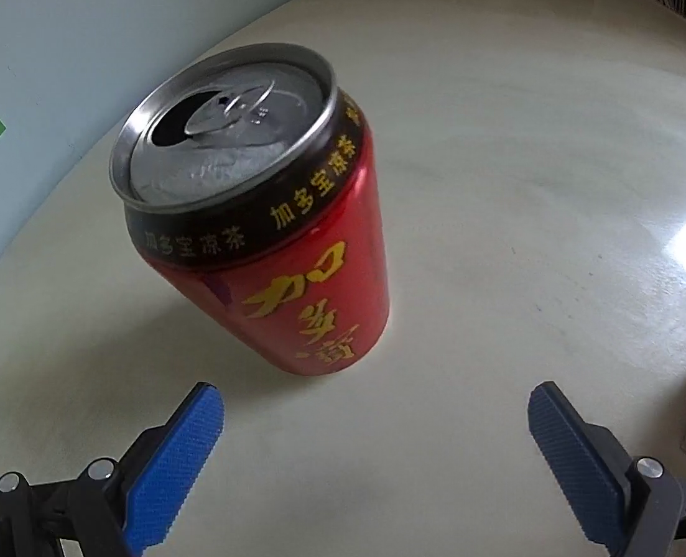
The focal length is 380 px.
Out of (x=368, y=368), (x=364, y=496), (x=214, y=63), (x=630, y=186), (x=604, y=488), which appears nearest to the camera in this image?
(x=604, y=488)

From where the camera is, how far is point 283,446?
136mm

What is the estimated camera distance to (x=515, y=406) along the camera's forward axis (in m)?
0.13

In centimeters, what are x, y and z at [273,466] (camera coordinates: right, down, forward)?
(-2.8, 7.1, 13.2)

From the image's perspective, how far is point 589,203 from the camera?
6.54 inches

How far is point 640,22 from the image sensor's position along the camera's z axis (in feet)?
0.90

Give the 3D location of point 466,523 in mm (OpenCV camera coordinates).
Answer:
(42, 88, 112)

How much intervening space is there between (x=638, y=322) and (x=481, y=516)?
0.11 m

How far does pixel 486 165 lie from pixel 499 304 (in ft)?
0.26

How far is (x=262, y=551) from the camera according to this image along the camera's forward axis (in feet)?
0.38

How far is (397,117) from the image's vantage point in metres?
0.21

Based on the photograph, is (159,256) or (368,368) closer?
(159,256)

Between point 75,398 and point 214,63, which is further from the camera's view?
point 75,398

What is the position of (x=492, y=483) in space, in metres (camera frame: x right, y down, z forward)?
(0.053, 0.075, 0.117)

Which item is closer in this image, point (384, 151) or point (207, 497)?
point (207, 497)

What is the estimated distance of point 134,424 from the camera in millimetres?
147

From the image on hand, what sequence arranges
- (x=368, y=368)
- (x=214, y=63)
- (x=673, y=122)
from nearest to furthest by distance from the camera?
(x=214, y=63) < (x=368, y=368) < (x=673, y=122)

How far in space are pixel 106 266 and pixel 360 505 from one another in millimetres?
182

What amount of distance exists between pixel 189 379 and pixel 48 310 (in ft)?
0.41

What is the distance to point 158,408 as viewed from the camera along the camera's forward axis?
0.15 metres

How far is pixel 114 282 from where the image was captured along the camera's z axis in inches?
7.30

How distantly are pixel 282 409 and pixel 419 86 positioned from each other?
0.21 m

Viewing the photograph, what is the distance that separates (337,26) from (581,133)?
221 millimetres
